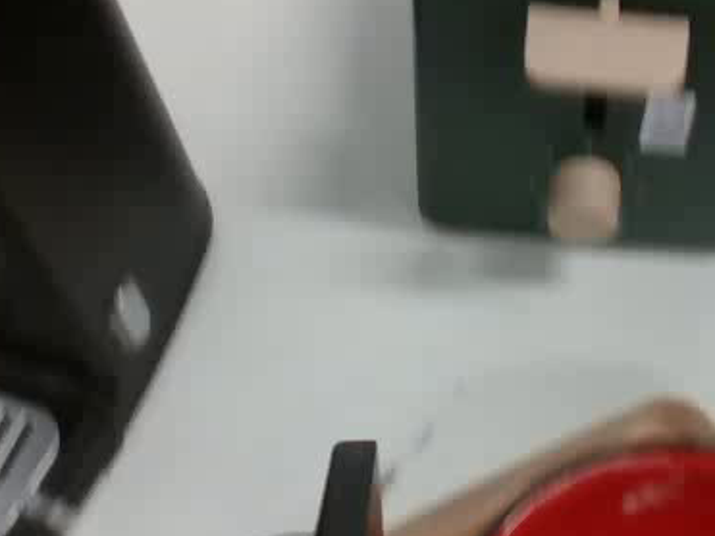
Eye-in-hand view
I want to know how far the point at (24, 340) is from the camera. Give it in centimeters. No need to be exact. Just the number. 44
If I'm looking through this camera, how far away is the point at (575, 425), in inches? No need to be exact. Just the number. 18
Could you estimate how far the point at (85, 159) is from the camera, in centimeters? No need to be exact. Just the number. 39
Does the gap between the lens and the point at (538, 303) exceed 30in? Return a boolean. False
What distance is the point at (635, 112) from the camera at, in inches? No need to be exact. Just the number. 16
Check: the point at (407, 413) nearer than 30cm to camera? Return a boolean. False
